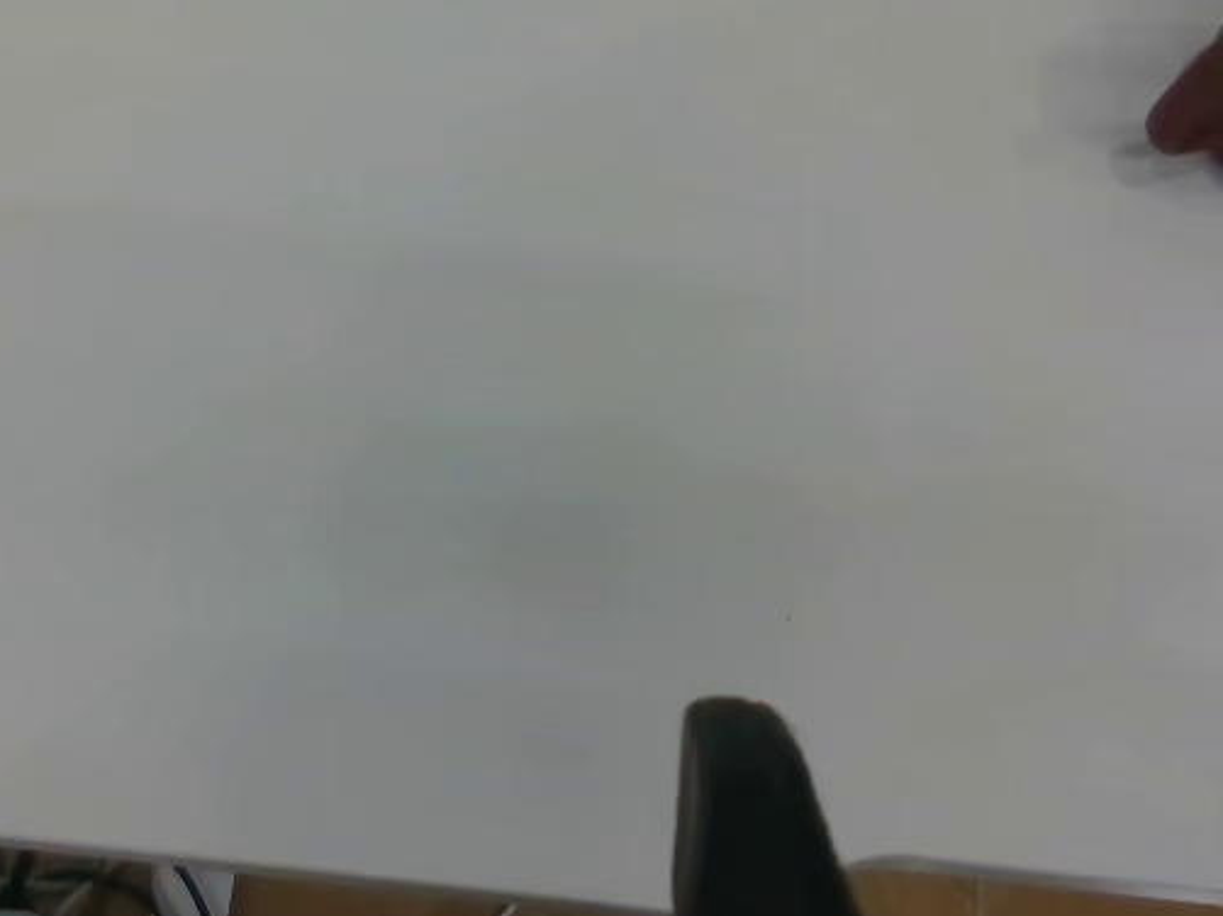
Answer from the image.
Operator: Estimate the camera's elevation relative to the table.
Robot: 46.7 cm
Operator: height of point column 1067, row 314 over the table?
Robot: 0.0 cm
